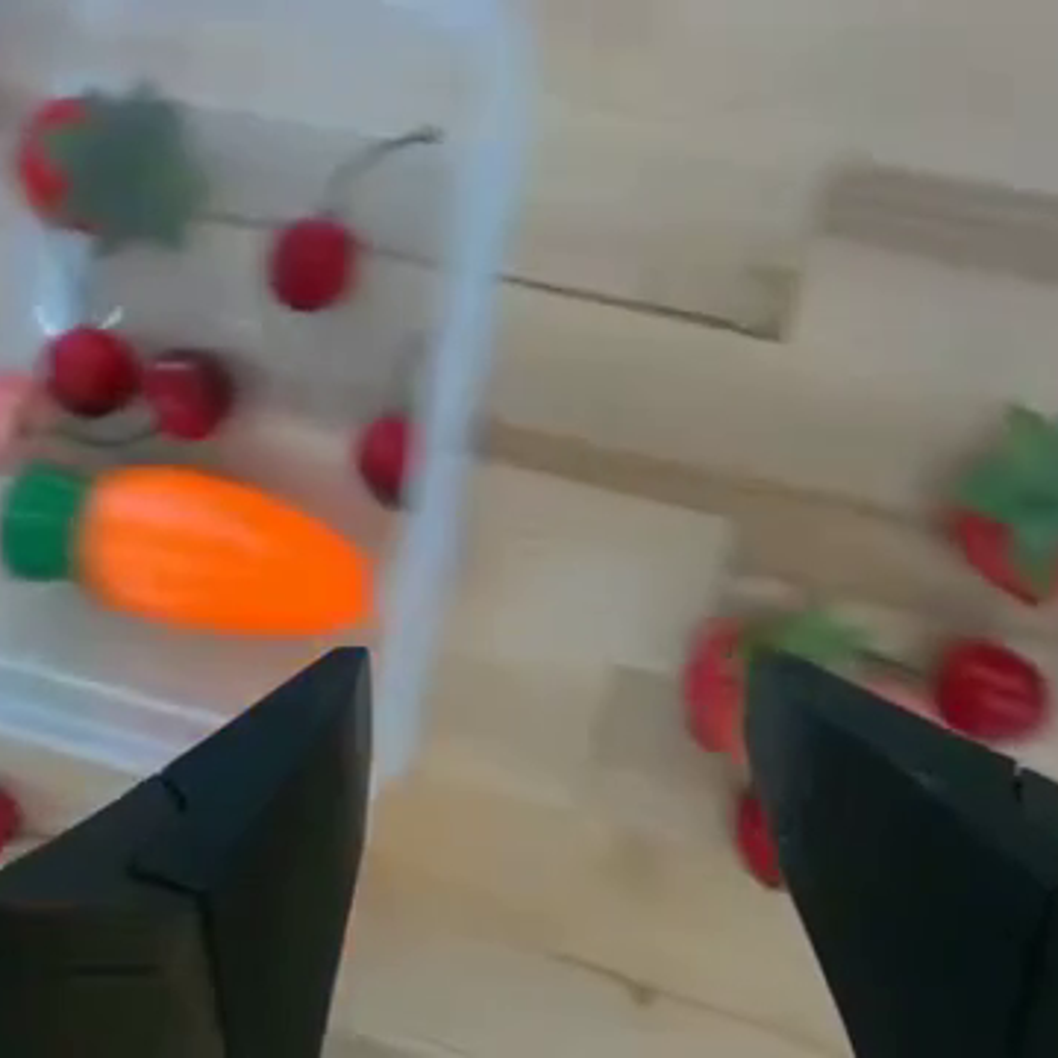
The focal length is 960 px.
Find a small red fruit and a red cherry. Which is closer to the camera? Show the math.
Small red fruit: at (89, 354), depth ~ 23.7 cm
Red cherry: at (988, 686), depth ~ 21.4 cm
Comparison: 21.4 < 23.7
Closer: red cherry
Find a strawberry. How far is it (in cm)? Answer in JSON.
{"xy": [1035, 524], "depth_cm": 19.4}
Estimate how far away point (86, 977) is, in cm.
4.3
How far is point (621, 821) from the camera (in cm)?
25.4
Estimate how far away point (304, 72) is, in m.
0.234
